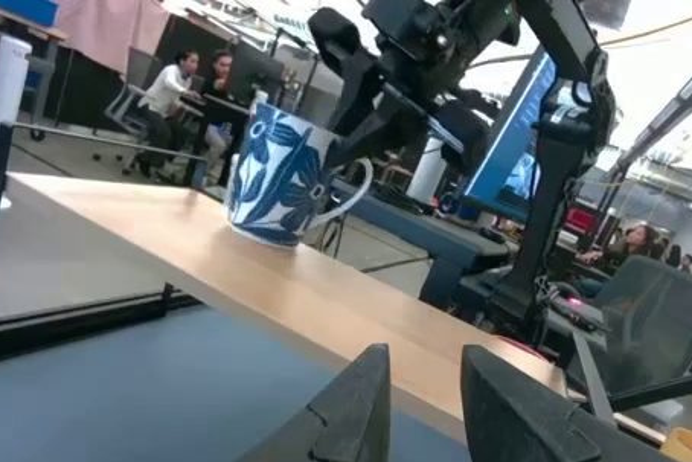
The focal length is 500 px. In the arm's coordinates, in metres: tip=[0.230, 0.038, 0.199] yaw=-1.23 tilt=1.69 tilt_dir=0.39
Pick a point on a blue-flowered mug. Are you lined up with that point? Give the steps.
Blue-flowered mug: at (281, 180)
Going straight down, the gripper lands: below the picture
Gap right in the picture ≈ -0.102 m
Gap up in the picture ≈ 0.325 m
Picture right, in the arm's axes = (cos(yaw), sin(yaw)) = (cos(-1.23), sin(-1.23)) = (0.334, -0.942)
Picture up, in the arm's axes = (-sin(yaw), cos(yaw)) = (0.942, 0.334)
Move = gap right × picture right + gap up × picture up = -0.102 × (0.334, -0.942) + 0.325 × (0.942, 0.334) = (0.272, 0.205) m
Goal = tip + move = (0.230, 0.038) + (0.272, 0.205) = (0.502, 0.243) m
Distance to move = √(0.272² + 0.205²) = 0.341 m
Lined up (within 0.02 m)? 0.341 ≥ 0.02, so no
